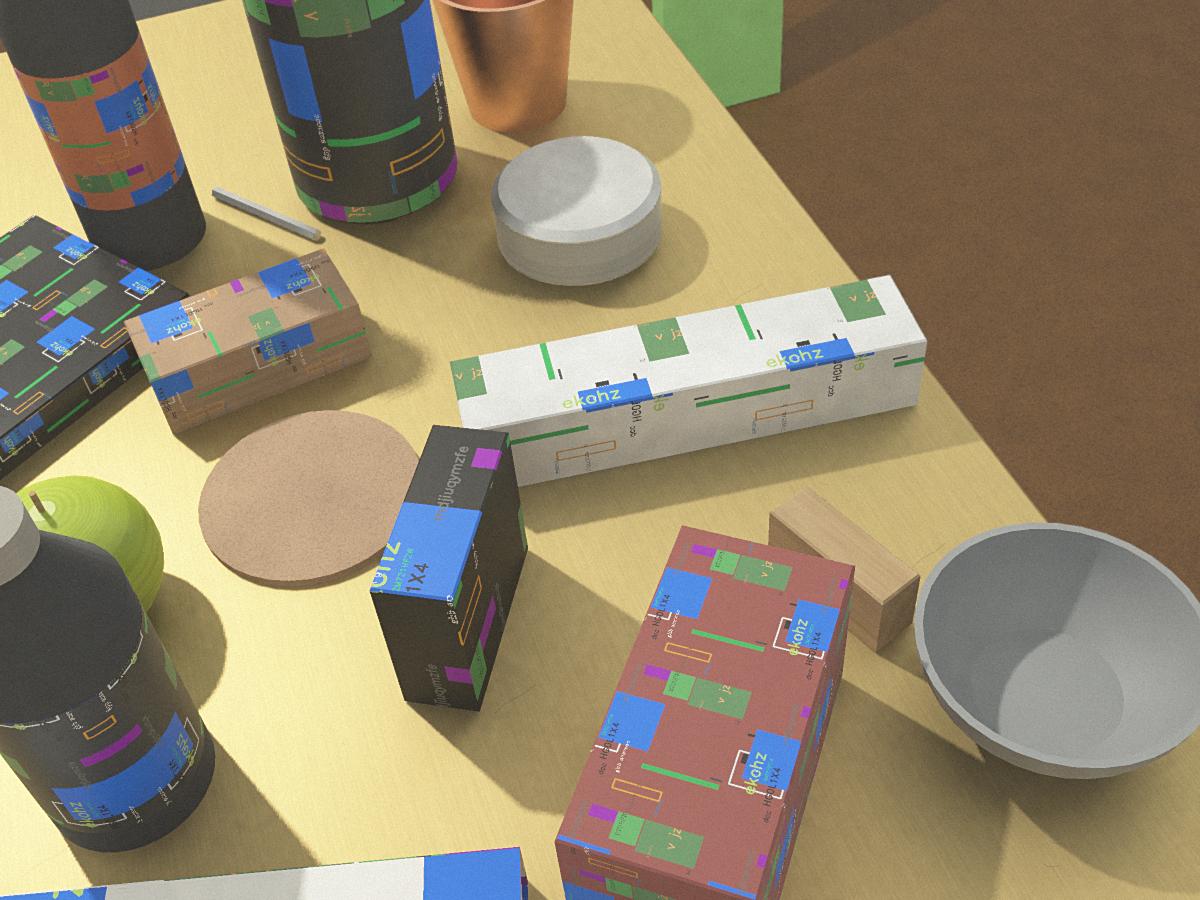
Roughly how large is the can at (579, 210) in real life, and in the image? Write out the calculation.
Physical size ~ 8.2 cm
Opposite edges: (494, 218), (661, 204)
Size in pixels = sqrt((661 - 494)**2 + (218 - 204)**2) = 168 px
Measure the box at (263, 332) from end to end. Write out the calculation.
Physical size ~ 9.8 cm
Opposite edges: (148, 378), (354, 297)
Size in pixels = sqrt((354 - 148)**2 + (378 - 297)**2) = 221 px
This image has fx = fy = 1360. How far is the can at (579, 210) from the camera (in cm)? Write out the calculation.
Depth = focal length * physical size / size in pixels = 1360 * 8.2 / 168 = 66.4 cm
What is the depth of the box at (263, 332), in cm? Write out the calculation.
Depth = focal length * physical size / size in pixels = 1360 * 9.8 / 221 = 60.3 cm
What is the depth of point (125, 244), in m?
0.694
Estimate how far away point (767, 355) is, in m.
0.577
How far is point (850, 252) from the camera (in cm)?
201.6
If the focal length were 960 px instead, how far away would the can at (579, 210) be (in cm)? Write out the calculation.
Depth = focal length * physical size / size in pixels = 960 * 8.2 / 168 = 46.9 cm
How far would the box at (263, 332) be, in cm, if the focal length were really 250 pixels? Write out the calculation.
Depth = focal length * physical size / size in pixels = 250 * 9.8 / 221 = 11.1 cm
